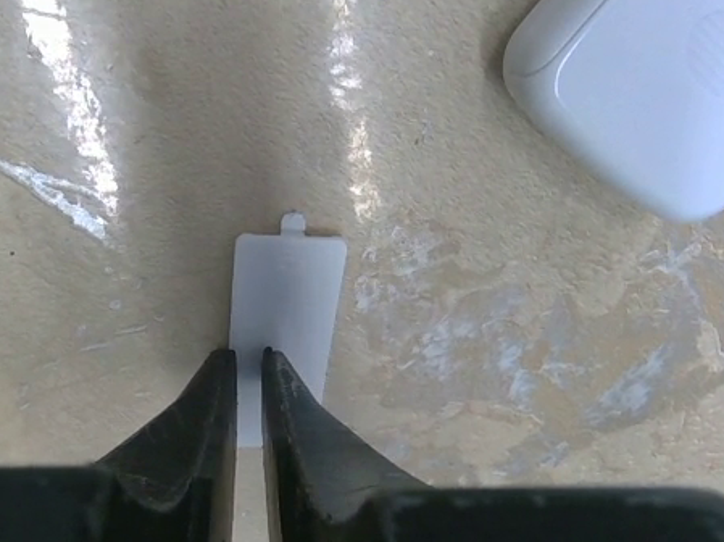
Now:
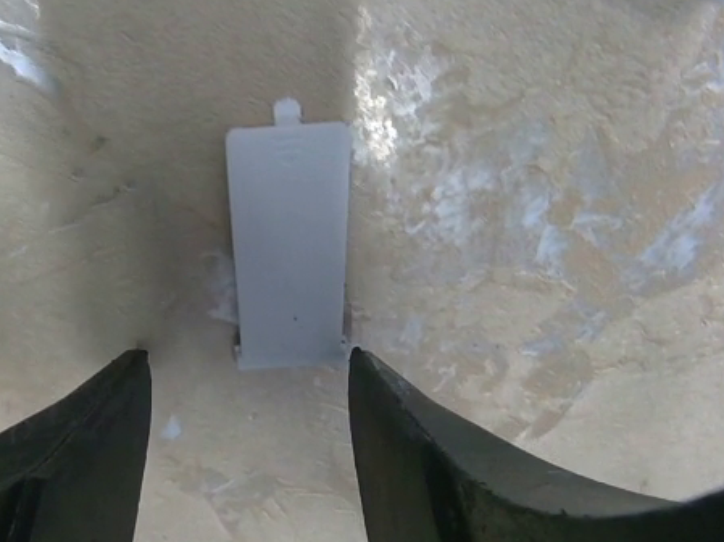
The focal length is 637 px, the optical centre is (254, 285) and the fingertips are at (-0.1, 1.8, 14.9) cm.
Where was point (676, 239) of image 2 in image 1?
[630, 386]
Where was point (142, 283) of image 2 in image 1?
[159, 395]
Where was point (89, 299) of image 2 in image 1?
[109, 406]
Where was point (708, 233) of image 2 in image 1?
[658, 382]
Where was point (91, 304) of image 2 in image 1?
[110, 410]
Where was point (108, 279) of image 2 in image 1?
[129, 391]
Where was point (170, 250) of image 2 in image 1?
[187, 370]
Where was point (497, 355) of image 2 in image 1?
[470, 473]
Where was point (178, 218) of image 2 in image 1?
[198, 345]
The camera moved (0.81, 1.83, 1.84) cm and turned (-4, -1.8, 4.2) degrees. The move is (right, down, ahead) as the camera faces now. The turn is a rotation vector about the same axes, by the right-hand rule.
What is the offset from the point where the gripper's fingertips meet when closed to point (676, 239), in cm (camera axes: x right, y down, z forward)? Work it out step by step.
In image 1: (630, 386)
Lens distortion: small
With the camera's turn undone = (630, 386) rotated by (4, 1.8, -4.2) degrees = (660, 314)
Parallax in y = 314 − 239 = 75 px
Pixels from centre = 314 − 285 = 29 px
Depth = (focal length × move down − pixels from centre × move ahead) / parallax = (637 × 1.83 − 29 × 1.84) / 75 = (1165.71 − 53.36) / 75 = 1112.35 / 75 = 14.8 cm
Right of the camera = (x − centre x) × depth / focal length = (676 − 254) × 14.8 / 637 = 9.8 cm
Down from the camera = (y − centre y) × depth / focal length = (239 − 285) × 14.8 / 637 = -1.1 cm
Offset = (right, down, depth) − fingertips = (9.8, -1.1, 14.8) − (-0.1, 1.8, 14.9) = (9.9, -2.9, -0.1) cm
Between the fingers? no
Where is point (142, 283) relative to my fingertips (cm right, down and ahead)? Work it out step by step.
In image 1: (159, 395)
Lens distortion: small
With the camera's turn undone = (159, 395) rotated by (4, 1.8, -4.2) degrees = (187, 355)
Parallax in y = 355 − 283 = 72 px
Pixels from centre = 355 − 285 = 70 px
Depth = (focal length × move down − pixels from centre × move ahead) / parallax = (637 × 1.83 − 70 × 1.84) / 72 = (1165.71 − 128.8) / 72 = 1036.91 / 72 = 14.4 cm
Right of the camera = (x − centre x) × depth / focal length = (142 − 254) × 14.4 / 637 = -2.5 cm
Down from the camera = (y − centre y) × depth / focal length = (283 − 285) × 14.4 / 637 = 0.0 cm
Offset = (right, down, depth) − fingertips = (-2.5, 0.0, 14.4) − (-0.1, 1.8, 14.9) = (-2.4, -1.8, -0.5) cm
Between the fingers? maybe
